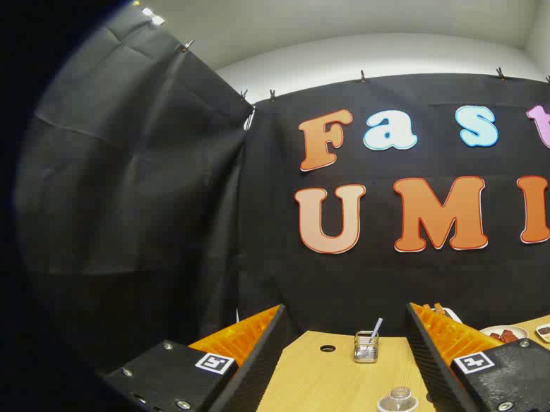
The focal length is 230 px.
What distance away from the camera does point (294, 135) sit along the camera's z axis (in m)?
1.11

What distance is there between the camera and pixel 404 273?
0.69 m

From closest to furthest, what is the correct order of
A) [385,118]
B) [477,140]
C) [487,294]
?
[487,294]
[477,140]
[385,118]

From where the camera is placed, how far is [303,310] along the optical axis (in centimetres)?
88.0

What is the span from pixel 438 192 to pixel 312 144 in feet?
2.00

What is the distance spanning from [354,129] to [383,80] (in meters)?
0.41

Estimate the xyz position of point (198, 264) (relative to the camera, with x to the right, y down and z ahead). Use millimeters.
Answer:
(-330, 260, 891)

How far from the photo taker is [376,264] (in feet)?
2.48

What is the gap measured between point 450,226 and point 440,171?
0.25m

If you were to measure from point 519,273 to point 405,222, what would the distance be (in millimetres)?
528

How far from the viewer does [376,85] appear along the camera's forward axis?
966 millimetres

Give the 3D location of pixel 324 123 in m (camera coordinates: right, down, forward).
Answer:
(0.216, -0.459, 1.041)

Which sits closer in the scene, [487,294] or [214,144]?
[487,294]

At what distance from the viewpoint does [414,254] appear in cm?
68.6

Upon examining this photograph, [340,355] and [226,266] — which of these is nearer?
[340,355]

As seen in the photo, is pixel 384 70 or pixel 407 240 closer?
pixel 407 240

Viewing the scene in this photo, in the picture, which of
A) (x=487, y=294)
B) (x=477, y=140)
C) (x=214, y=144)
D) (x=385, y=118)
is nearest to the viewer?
(x=487, y=294)

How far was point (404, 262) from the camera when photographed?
0.70m

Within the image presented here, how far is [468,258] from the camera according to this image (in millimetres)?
572

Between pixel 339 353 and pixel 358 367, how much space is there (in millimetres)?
113

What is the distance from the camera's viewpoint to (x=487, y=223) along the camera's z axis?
0.56 metres

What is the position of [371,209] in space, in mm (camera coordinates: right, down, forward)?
(356, 13, 811)

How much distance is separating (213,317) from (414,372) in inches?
31.31
